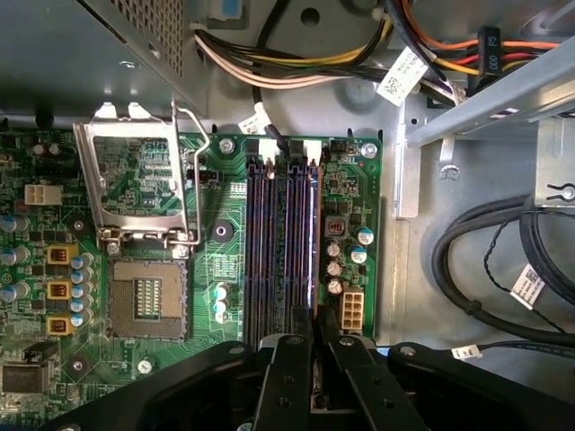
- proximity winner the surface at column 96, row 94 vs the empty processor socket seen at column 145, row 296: the surface at column 96, row 94
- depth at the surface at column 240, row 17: 0.185 meters
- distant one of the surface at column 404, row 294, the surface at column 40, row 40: the surface at column 404, row 294
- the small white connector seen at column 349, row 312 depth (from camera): 0.173 meters
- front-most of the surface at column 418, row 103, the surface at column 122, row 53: the surface at column 122, row 53
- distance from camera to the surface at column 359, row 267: 0.180 meters
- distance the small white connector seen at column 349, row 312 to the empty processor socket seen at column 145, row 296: 0.104 meters
